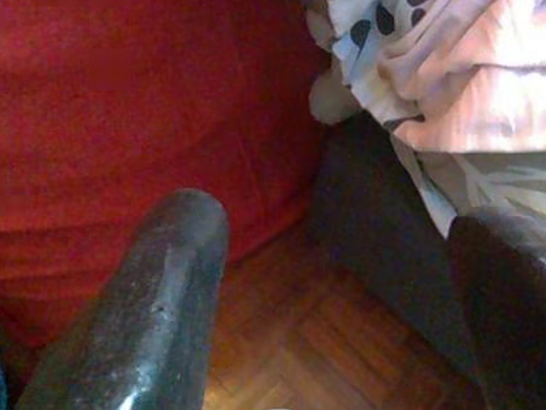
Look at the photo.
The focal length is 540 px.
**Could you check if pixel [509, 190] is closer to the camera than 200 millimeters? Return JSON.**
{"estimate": false}

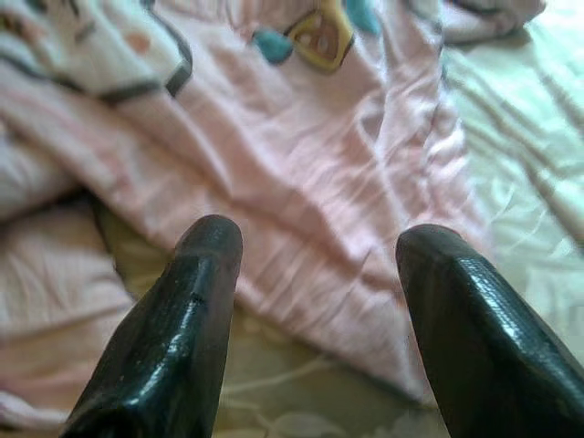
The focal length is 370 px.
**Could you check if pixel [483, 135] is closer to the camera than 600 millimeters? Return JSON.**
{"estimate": true}

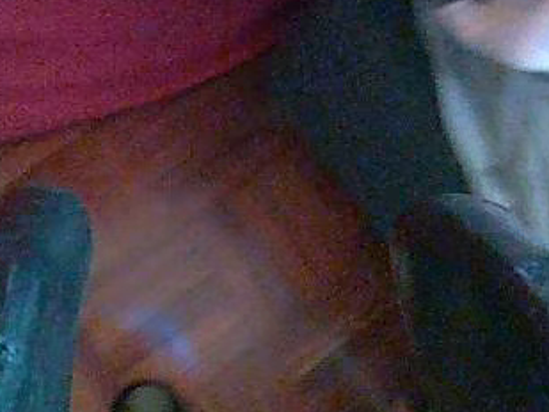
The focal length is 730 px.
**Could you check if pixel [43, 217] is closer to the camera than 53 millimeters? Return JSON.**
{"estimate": false}

